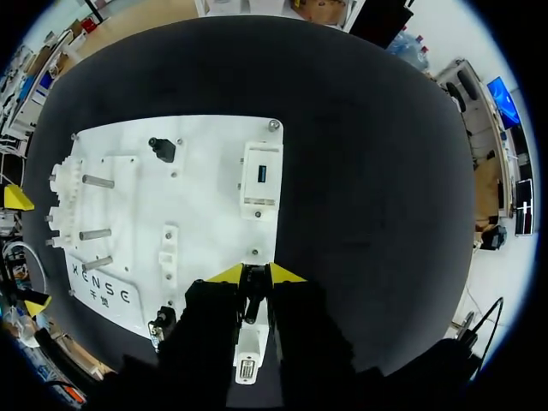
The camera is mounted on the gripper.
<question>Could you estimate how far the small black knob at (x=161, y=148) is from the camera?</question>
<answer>4.4 inches</answer>
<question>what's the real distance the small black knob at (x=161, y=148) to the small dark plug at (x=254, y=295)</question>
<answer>4.5 inches</answer>
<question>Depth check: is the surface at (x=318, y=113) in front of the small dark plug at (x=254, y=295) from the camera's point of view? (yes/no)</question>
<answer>no</answer>
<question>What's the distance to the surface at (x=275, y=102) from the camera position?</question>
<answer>6.2 inches</answer>
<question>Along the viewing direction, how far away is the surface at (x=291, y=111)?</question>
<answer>6.2 inches</answer>
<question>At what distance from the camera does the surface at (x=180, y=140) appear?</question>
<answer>5.7 inches</answer>
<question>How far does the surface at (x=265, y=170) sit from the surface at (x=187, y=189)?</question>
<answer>2.7 inches</answer>
